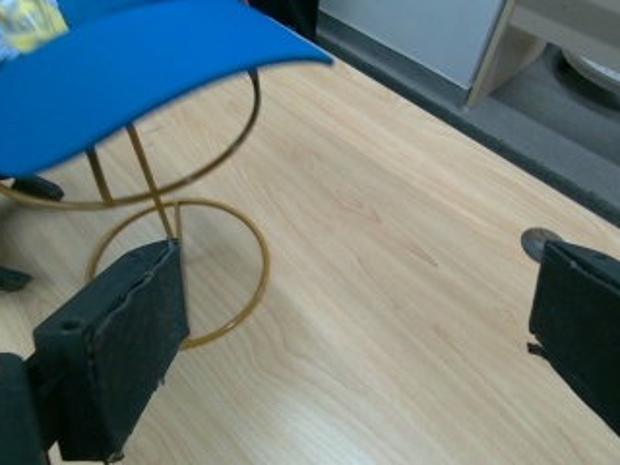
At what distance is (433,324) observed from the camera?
361 mm

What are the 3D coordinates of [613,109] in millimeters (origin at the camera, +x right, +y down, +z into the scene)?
(1187, -482, 1605)

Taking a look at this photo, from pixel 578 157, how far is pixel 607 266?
162.2 centimetres

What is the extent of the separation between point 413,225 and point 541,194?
6.45 inches

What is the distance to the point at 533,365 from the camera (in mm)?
344

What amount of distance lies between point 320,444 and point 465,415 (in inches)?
4.47

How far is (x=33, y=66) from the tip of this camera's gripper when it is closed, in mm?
141

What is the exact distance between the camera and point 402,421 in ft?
1.022

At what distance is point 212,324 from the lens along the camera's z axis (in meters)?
0.349

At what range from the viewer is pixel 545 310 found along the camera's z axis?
3.50 inches

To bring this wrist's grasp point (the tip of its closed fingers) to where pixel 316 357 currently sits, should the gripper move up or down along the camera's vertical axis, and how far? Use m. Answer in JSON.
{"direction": "down", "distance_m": 0.092}

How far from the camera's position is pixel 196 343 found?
336 mm

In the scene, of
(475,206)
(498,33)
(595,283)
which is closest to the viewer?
(595,283)

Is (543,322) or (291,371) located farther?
(291,371)

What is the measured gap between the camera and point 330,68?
0.590 metres

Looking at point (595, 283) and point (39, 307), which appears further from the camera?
point (39, 307)

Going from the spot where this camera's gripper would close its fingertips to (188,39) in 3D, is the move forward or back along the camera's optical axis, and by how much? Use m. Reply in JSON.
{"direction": "forward", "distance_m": 0.034}

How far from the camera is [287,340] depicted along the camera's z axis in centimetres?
34.5

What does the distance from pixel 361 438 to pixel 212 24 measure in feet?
0.918

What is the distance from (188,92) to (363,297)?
27.7 cm

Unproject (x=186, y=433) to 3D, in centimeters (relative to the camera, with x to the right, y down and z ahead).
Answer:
(-8.7, 14.3, 29.9)

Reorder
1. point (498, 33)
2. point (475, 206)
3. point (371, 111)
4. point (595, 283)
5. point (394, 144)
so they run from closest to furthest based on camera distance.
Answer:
1. point (595, 283)
2. point (475, 206)
3. point (394, 144)
4. point (371, 111)
5. point (498, 33)

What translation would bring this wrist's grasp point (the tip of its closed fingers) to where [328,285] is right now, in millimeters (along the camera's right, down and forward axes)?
(5, 39, 266)

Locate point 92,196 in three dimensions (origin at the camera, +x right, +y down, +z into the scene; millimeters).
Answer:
(-218, -36, 425)

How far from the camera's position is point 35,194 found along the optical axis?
1.323ft

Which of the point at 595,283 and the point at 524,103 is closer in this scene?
the point at 595,283

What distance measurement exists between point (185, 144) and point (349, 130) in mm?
194
